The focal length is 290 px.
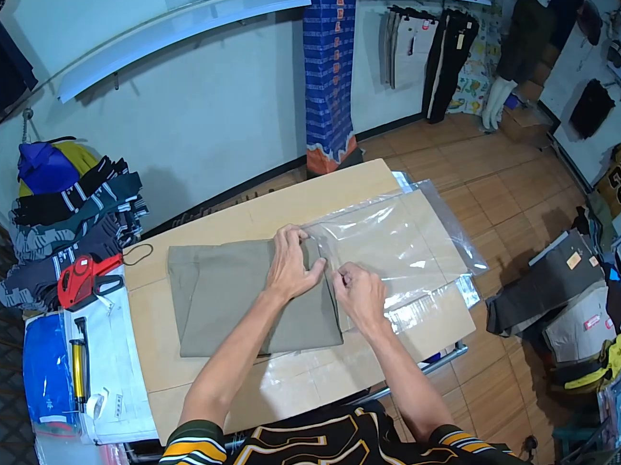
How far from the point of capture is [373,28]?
1.544 meters

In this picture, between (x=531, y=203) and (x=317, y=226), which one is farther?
(x=531, y=203)

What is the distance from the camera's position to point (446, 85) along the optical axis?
192.5 cm

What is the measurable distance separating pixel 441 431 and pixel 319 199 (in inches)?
22.58

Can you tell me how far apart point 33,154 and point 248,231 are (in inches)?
40.88

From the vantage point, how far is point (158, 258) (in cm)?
64.4

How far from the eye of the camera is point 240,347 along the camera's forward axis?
0.446m

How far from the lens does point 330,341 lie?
0.551m

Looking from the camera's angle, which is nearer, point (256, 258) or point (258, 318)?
point (258, 318)

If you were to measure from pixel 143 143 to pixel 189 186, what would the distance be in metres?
0.422

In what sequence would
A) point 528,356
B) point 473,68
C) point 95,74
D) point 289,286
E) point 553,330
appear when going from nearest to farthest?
point 289,286 < point 95,74 < point 553,330 < point 528,356 < point 473,68

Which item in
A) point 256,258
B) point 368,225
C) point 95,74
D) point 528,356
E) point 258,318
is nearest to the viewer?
point 258,318

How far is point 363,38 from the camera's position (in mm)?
1562

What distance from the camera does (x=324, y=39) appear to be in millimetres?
1200

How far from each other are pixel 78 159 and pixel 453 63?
2442 mm

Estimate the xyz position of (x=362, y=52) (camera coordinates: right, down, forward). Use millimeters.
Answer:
(357, -1172, 1627)

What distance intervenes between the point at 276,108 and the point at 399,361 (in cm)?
161.0

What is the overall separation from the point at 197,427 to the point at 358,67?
6.465 feet

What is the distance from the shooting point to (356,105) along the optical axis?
6.014 ft

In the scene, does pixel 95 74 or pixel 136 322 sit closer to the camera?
pixel 136 322

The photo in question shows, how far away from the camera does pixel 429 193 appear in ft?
2.436

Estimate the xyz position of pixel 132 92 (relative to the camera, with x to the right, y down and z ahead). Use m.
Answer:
(-0.887, -0.739, 1.174)

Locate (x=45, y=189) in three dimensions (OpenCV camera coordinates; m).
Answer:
(-1.231, -0.232, 0.948)
